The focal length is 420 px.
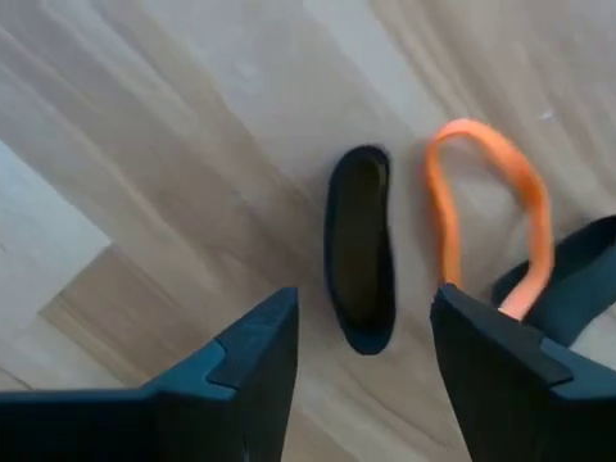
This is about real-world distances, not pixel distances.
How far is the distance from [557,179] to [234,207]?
10.5cm

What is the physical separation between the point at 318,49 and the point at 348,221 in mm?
51

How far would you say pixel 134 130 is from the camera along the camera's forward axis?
122 mm

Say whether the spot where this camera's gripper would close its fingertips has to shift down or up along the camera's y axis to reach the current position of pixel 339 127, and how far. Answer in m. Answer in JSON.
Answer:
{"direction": "up", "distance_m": 0.050}

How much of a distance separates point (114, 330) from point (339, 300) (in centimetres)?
7.0

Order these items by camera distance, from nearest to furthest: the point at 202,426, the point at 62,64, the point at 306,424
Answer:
1. the point at 202,426
2. the point at 62,64
3. the point at 306,424

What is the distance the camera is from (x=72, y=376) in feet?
0.439

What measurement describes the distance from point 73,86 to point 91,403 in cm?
11.1

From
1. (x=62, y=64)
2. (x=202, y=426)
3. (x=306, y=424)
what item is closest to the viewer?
(x=202, y=426)

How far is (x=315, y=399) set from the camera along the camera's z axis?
141mm

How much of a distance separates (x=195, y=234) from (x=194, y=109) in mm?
37

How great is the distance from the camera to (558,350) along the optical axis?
68mm

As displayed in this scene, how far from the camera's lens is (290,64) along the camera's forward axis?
12.2cm

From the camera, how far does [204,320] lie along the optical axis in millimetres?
133

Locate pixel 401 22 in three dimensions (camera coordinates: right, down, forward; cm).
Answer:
(2.8, -6.2, 12.2)

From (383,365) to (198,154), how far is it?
0.297 ft

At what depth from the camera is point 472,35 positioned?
0.123 m

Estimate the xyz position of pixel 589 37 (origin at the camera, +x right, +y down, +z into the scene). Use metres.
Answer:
(0.089, -0.061, 0.125)

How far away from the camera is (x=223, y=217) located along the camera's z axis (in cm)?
12.8

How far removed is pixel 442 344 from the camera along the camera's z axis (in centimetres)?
9.4

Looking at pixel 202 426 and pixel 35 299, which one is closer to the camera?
pixel 202 426

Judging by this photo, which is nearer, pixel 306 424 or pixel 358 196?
pixel 358 196

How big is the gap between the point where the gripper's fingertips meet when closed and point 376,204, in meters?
0.028

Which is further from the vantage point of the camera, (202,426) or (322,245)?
(322,245)

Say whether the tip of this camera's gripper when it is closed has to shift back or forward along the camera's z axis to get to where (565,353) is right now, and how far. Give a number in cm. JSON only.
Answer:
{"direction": "back", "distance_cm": 4.2}

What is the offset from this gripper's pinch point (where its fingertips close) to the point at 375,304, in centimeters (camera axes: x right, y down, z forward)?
(0.3, 0.3, 1.2)

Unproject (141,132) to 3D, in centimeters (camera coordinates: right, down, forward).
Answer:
(-4.8, -2.8, 12.3)
